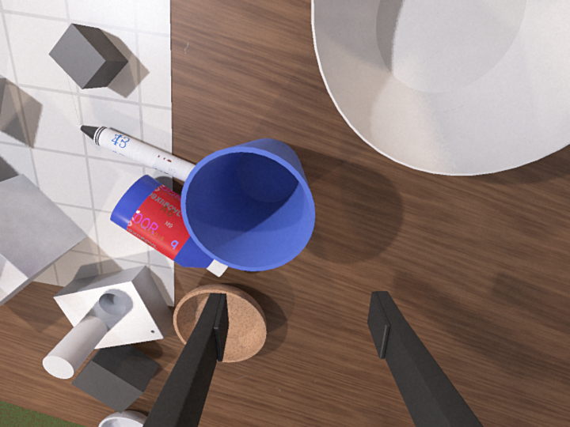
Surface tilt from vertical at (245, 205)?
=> 9°.
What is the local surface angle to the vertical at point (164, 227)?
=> 65°.
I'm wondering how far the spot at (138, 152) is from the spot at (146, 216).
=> 5.5 cm.
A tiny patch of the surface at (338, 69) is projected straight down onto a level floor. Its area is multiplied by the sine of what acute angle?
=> 30°.
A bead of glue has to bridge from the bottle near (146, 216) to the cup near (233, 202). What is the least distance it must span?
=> 2.6 cm.
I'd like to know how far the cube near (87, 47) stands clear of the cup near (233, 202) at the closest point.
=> 10.4 cm.
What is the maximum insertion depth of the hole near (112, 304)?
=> 1.3 cm.
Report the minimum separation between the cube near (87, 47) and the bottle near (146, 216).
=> 7.4 cm.
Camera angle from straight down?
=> 25°.
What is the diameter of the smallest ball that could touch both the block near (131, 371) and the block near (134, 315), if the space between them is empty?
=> 0.6 cm.
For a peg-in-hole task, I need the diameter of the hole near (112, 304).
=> 2.8 cm.
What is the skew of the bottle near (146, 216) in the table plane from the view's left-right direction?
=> 37°.
